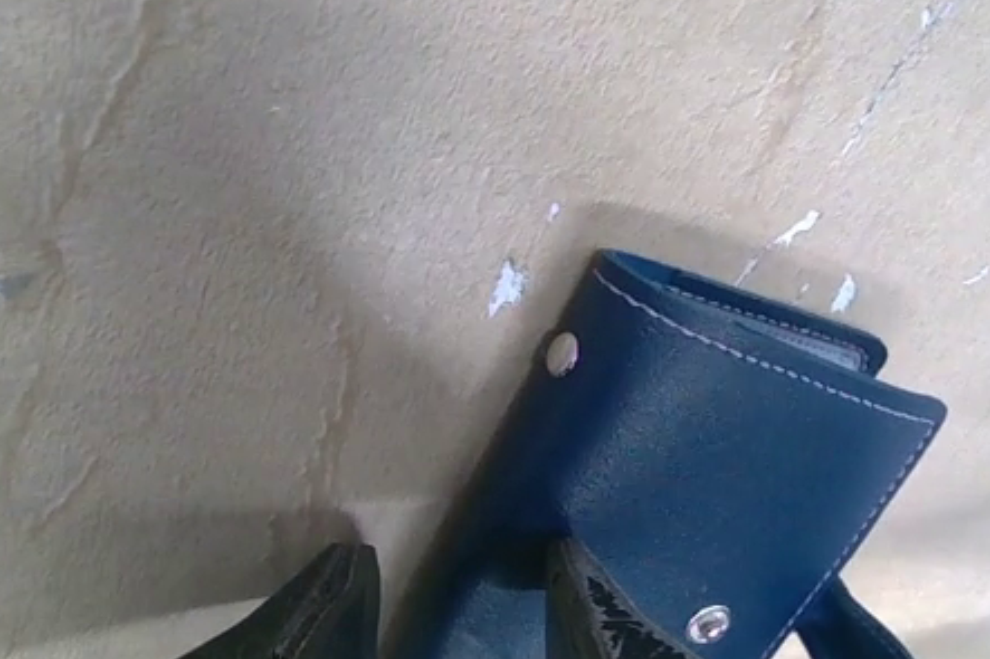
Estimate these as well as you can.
The wallet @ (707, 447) has a depth from the camera of 6 inches.
